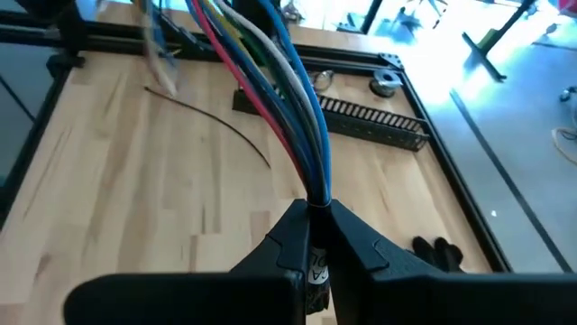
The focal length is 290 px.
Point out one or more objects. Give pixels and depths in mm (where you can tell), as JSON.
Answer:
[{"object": "thin black ziptie", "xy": [245, 138], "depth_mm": 540}, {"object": "cables", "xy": [271, 82]}]

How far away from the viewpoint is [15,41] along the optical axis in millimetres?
544

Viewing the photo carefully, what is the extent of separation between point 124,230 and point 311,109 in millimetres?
406

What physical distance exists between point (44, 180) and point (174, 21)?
42.3 cm

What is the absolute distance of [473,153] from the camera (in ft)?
7.131

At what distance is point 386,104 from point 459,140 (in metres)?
1.879

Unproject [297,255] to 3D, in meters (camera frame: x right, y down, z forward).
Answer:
(0.002, 0.020, 0.064)

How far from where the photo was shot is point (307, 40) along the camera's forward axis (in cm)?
75.6

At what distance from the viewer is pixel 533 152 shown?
2.301 meters

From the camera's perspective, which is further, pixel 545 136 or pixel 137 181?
pixel 545 136

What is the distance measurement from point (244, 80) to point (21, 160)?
1.672 feet

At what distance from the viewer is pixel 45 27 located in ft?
1.846

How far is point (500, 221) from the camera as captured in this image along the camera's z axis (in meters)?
1.865

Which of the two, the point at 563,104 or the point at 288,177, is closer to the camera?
the point at 288,177

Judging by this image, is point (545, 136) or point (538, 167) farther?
point (545, 136)

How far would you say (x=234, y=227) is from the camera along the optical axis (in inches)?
17.32

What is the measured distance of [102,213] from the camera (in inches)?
16.13

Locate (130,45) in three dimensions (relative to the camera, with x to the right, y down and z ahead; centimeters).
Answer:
(-32.5, -24.0, 59.4)
